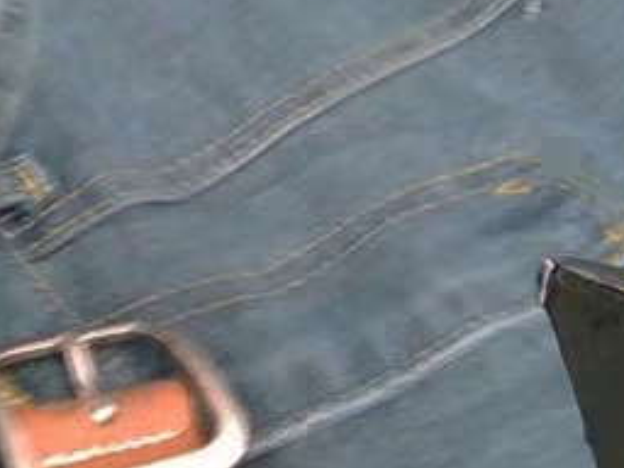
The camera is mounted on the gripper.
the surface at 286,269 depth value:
20.8 centimetres
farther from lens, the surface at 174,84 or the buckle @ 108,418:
The surface at 174,84
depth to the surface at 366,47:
25.2 centimetres
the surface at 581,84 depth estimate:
25.4 centimetres
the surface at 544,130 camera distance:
24.4 centimetres
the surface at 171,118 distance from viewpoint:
22.8 centimetres
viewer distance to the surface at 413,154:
23.2 centimetres
